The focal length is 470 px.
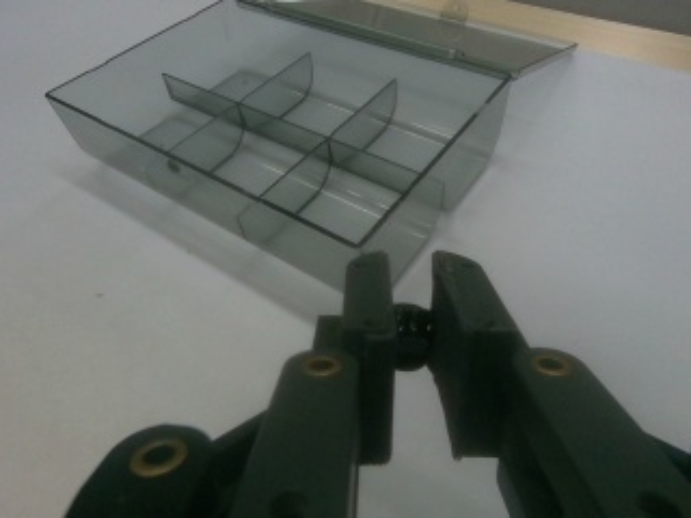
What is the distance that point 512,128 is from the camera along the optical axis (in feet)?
0.836

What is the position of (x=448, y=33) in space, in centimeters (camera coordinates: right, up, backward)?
(7.3, 15.9, -32.7)

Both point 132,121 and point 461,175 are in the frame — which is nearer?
point 461,175

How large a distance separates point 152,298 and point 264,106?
12.2cm

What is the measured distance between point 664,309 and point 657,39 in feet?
0.920

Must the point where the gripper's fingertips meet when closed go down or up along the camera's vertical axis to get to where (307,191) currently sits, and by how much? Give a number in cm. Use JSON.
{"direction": "up", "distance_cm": 4.0}

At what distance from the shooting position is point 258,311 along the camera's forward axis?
193 mm

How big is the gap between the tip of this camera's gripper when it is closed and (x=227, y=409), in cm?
9.2

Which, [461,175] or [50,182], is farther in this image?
[50,182]

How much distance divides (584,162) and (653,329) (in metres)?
0.097

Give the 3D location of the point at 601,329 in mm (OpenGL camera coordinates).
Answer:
(98, -27, -175)

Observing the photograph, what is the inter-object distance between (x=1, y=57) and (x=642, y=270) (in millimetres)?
430

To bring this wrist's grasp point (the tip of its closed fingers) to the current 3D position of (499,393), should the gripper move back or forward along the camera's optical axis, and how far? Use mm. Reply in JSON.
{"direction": "back", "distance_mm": 38}

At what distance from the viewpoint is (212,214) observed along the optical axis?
206 millimetres

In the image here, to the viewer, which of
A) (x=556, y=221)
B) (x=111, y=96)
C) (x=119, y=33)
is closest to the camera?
(x=556, y=221)

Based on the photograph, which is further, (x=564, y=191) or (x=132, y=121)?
(x=132, y=121)

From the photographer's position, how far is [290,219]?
0.162m

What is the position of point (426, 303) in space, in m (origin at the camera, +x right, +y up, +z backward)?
(0.033, -0.018, -0.189)

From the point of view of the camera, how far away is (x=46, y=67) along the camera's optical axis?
0.334 meters

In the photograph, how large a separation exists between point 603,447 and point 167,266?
0.638 feet

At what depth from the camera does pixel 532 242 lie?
20.4 cm

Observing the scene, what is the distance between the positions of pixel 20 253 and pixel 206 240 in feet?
0.287

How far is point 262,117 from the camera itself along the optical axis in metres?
0.239

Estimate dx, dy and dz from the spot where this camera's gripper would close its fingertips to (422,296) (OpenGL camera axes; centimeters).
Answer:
(1.7, -0.9, -7.9)

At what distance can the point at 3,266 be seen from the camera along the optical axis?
221 millimetres

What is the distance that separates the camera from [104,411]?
17.2 cm

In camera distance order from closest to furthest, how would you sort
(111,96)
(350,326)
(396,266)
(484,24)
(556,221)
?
1. (350,326)
2. (396,266)
3. (556,221)
4. (111,96)
5. (484,24)
